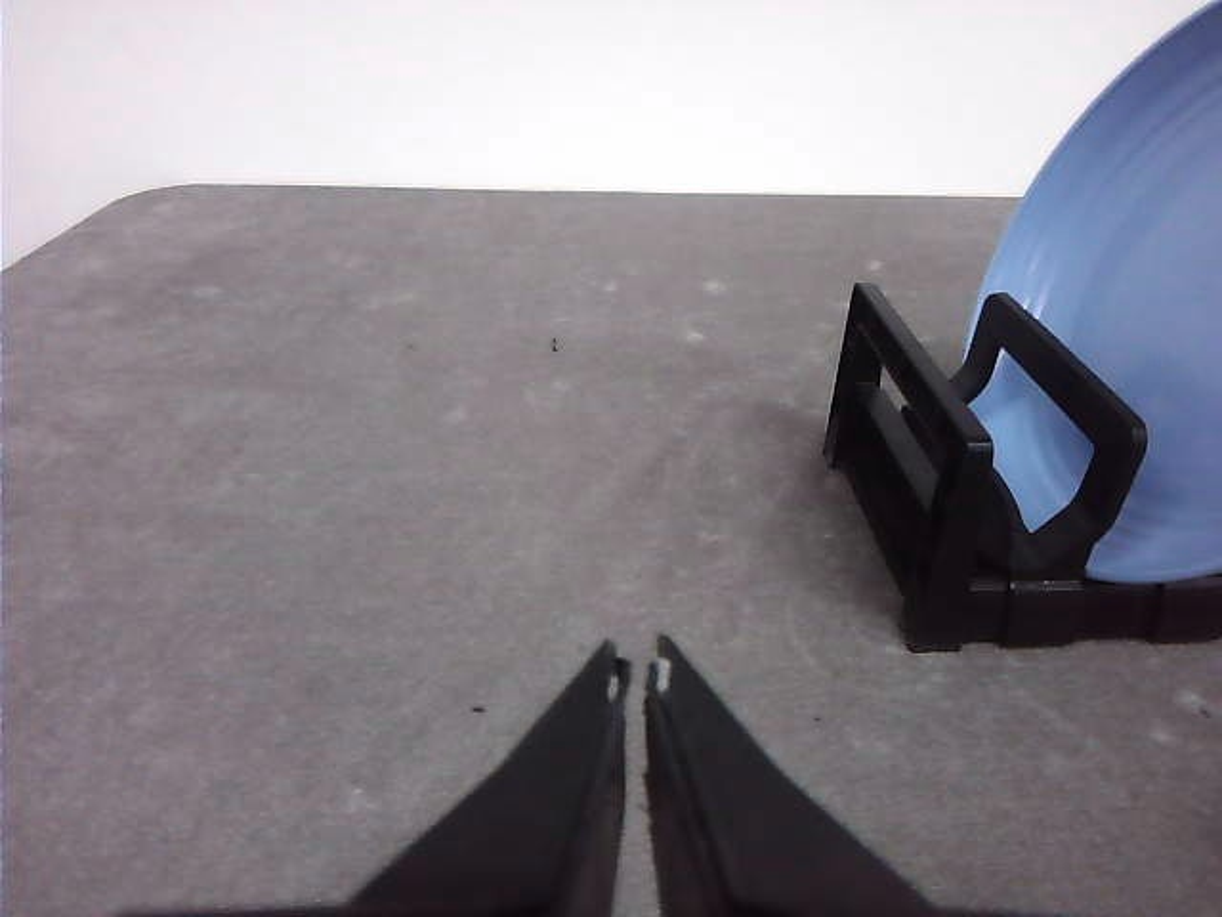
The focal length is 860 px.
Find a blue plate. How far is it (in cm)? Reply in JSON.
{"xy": [1110, 253], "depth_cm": 34.7}
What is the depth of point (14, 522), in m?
0.33
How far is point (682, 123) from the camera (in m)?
0.68
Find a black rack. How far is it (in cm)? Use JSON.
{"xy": [982, 581], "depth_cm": 27.8}
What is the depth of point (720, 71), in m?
0.66
